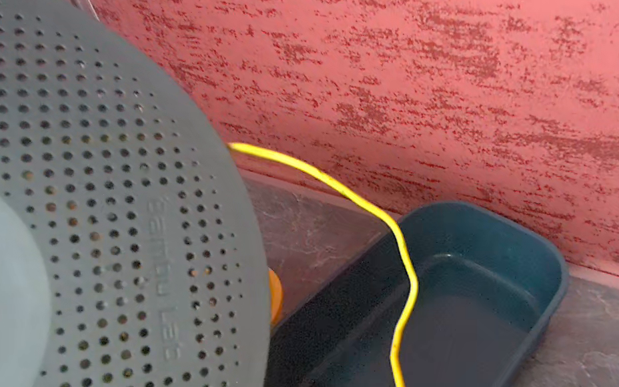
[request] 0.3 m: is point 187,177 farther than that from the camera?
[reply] no
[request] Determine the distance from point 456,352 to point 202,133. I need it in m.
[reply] 0.298
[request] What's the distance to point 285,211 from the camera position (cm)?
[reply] 58.3
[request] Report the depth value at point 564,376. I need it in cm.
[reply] 32.4
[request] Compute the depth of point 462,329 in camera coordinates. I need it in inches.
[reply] 15.0
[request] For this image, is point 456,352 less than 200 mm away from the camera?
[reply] no
